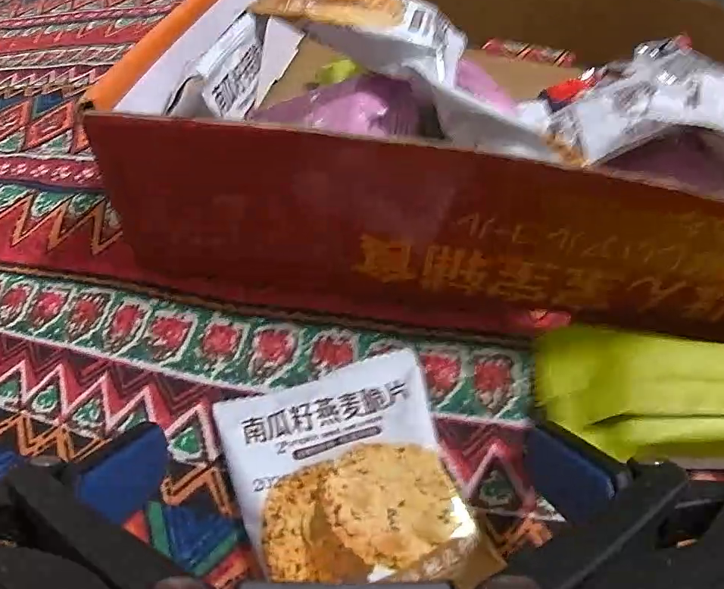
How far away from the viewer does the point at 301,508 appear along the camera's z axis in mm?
132

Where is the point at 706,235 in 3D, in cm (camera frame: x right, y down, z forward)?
(10.2, -1.7, 14.4)

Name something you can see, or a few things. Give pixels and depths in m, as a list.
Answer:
- lime-green packet (709, 397): 0.147 m
- orange cardboard box (429, 245): 0.169 m
- white oat-crisp packet (346, 465): 0.134 m

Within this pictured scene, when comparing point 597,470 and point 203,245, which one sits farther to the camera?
point 203,245

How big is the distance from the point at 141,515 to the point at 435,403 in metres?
0.094

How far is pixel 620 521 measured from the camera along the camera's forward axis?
7.3 centimetres

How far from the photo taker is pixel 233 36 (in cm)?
16.6

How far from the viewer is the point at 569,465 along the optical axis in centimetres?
11.2

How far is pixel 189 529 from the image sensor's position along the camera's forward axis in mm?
142

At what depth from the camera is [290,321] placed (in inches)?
7.50

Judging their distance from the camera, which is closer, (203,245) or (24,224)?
(203,245)

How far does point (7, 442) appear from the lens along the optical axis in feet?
0.504

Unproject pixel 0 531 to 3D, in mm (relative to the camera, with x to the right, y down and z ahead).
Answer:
(-61, 40, 75)

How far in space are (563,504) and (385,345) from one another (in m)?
0.086

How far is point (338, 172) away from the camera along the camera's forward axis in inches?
5.98

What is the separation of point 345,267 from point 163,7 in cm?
33.0

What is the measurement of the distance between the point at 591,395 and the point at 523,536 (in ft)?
0.151

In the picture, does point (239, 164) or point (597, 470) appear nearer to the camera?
point (597, 470)
